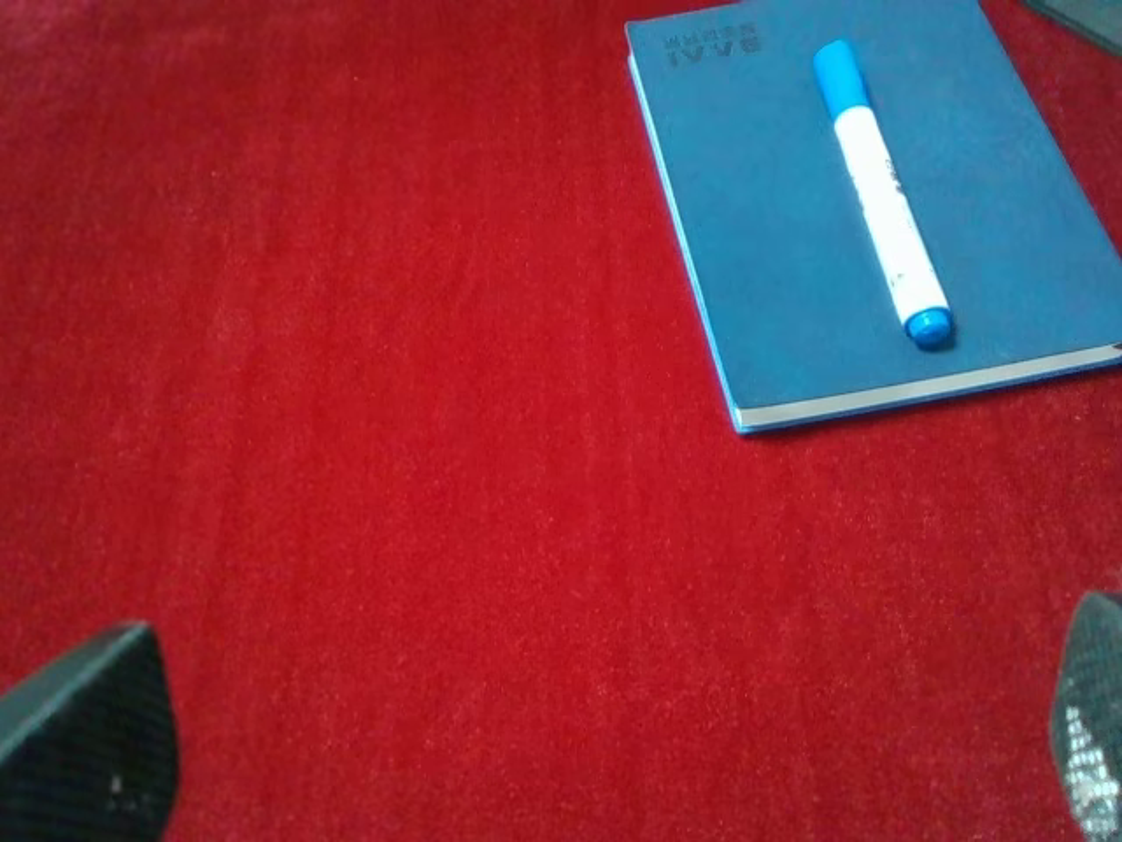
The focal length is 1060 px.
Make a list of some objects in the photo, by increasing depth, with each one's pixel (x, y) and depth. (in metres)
- white blue marker: [921, 306]; 0.375 m
- blue notebook: [796, 314]; 0.394 m

